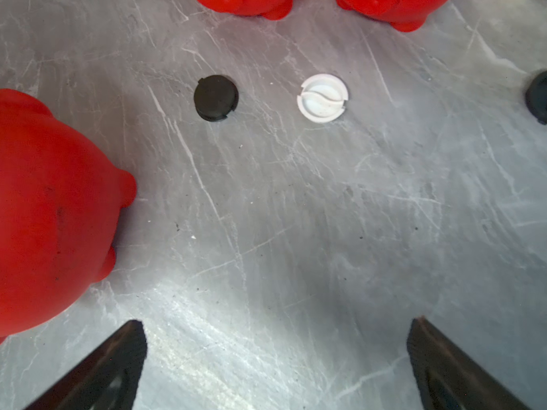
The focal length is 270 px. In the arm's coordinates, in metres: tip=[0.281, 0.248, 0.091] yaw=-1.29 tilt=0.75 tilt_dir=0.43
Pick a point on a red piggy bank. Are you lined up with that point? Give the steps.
Red piggy bank: pixel (15, 194)
Where the gripper would land, going straight down: (295, 303)
Error right in the picture ≈ -0.116 m
Error up in the picture ≈ 0.049 m
Picture right, in the arm's axes = (cos(yaw), sin(yaw)) = (cos(-1.29), sin(-1.29)) = (0.277, -0.961)
Picture up, in the arm's axes = (-sin(yaw), cos(yaw)) = (0.961, 0.277)
Move = error right * picture right + error up * picture up = -0.116 * (0.277, -0.961) + 0.049 * (0.961, 0.277) = (0.015, 0.125) m
Target = tip + move = (0.281, 0.248) + (0.015, 0.125) = (0.296, 0.373) m
Distance to move = sqrt(0.015^2 + 0.125^2) = 0.126 m
Lined up (within 0.02 m)? 0.126 >= 0.02, so no
